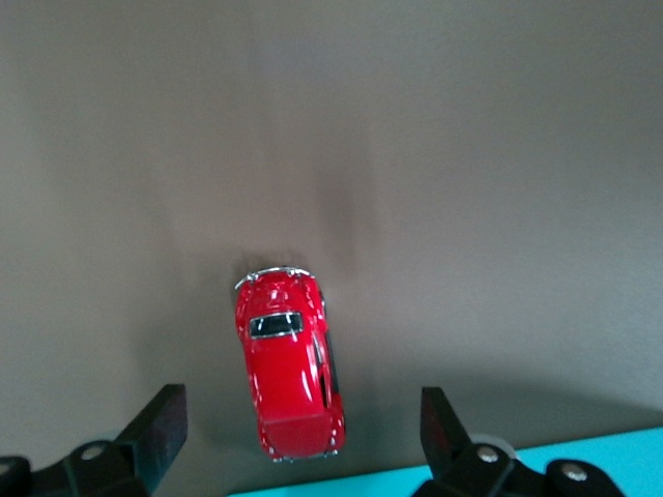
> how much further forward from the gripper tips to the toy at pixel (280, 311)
1.9 centimetres
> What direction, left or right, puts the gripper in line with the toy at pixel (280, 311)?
left
